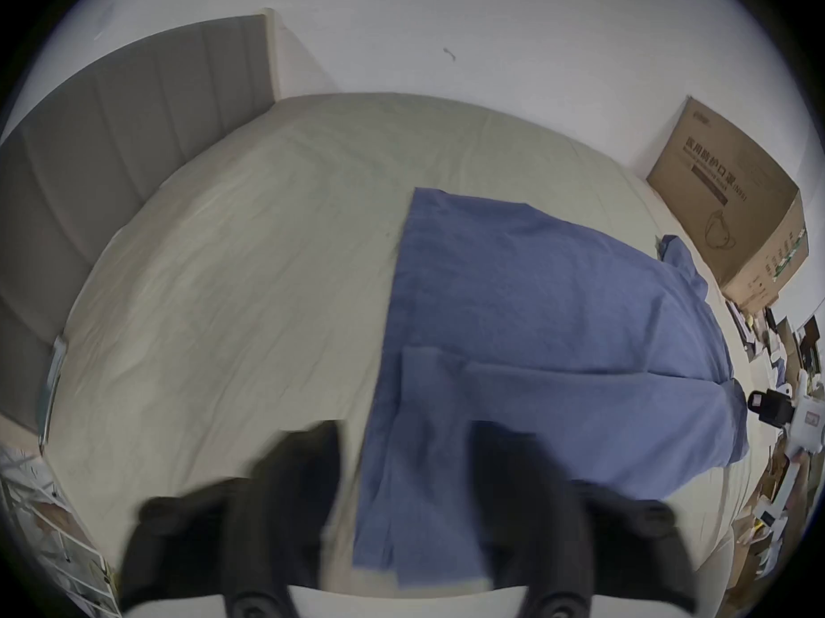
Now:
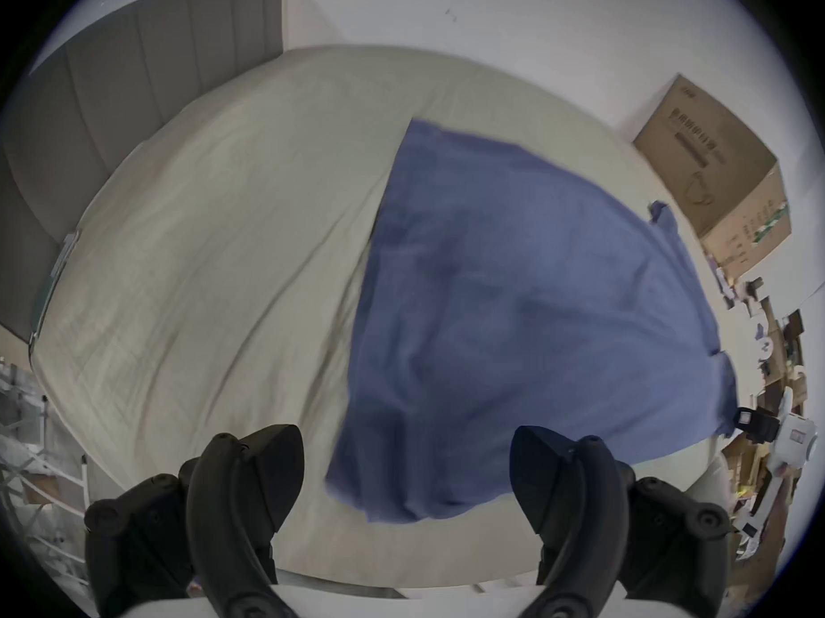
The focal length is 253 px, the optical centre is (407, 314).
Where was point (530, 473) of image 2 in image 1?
on the gripper
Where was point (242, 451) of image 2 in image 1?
on the gripper
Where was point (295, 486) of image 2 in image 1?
on the gripper
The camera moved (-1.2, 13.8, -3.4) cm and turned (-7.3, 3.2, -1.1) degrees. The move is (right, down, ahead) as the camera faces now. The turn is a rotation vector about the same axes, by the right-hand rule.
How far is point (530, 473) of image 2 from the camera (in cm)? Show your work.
In image 1: it moves with the camera, so can't triangulate
Depth by eye ~ 7.9 cm
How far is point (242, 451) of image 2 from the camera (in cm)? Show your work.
In image 1: it moves with the camera, so can't triangulate
Depth by eye ~ 6.2 cm
